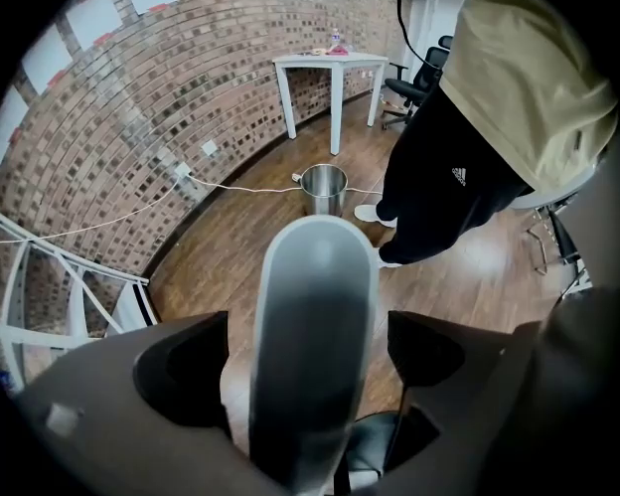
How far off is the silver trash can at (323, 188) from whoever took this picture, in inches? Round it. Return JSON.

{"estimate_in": 37}

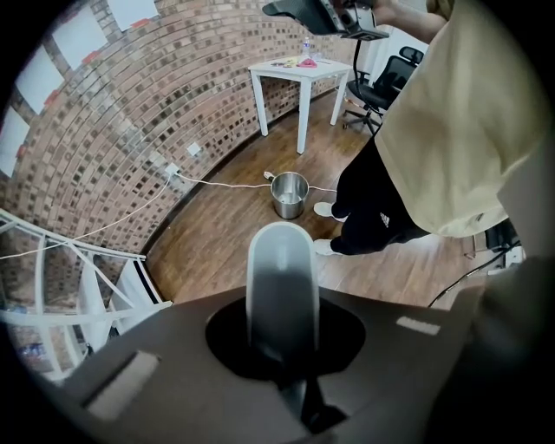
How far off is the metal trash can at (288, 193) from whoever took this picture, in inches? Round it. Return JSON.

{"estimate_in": 42}

